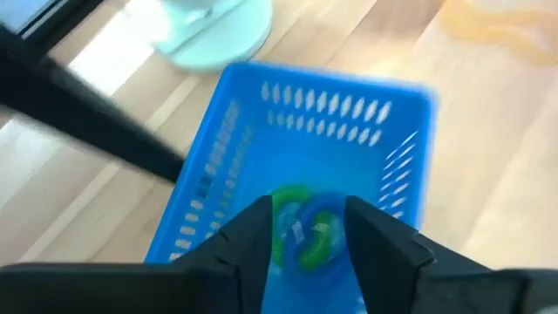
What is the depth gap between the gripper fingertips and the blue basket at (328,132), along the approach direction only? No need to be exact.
About 9 cm, forward only.
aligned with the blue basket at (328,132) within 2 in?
Yes.
